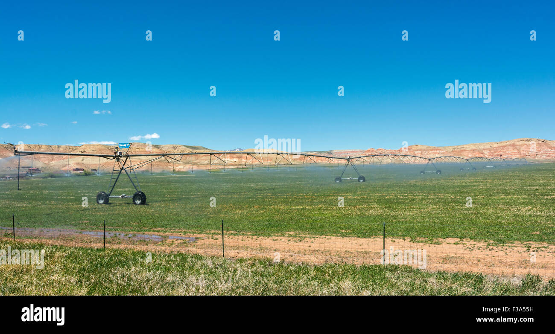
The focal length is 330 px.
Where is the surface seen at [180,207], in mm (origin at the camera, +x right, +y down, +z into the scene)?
(-8551, 3533, 29125)

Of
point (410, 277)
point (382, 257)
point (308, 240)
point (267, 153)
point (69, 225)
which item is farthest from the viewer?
point (267, 153)

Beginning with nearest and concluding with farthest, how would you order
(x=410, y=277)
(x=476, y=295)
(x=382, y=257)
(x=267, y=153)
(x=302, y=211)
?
(x=476, y=295) < (x=410, y=277) < (x=382, y=257) < (x=302, y=211) < (x=267, y=153)

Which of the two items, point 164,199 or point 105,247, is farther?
point 164,199

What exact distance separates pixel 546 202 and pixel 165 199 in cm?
3508

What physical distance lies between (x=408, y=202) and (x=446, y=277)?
2148 centimetres

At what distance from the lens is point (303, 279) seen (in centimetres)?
927

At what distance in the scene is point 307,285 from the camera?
8.81 m

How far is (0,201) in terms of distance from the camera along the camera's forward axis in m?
34.1

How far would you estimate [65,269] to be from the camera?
10.2 metres

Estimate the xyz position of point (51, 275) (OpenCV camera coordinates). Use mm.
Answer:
(-6437, 3106, 9438)

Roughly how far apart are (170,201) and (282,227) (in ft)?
58.7

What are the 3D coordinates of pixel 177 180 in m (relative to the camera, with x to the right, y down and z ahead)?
(-21.68, 2.87, 71.62)

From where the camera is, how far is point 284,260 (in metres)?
12.4

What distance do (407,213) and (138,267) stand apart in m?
19.3

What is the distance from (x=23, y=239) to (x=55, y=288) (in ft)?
33.3

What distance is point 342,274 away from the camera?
32.8ft

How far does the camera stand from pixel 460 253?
1343cm

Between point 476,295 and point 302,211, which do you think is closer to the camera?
point 476,295

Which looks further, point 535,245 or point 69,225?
point 69,225

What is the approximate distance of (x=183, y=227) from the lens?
65.5 feet

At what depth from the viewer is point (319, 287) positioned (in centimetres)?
862
